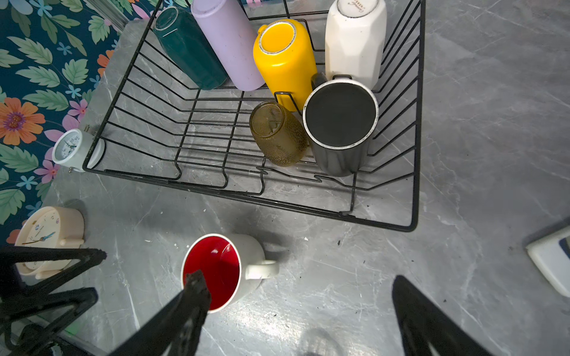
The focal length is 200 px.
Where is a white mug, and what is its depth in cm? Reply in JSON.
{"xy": [230, 260], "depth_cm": 31.7}
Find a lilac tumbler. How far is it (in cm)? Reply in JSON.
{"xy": [222, 20], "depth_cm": 27.0}
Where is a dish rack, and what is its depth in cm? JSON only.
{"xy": [177, 128], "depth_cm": 43.7}
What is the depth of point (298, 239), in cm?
30.7
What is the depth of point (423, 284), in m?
0.254
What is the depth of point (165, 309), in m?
0.072
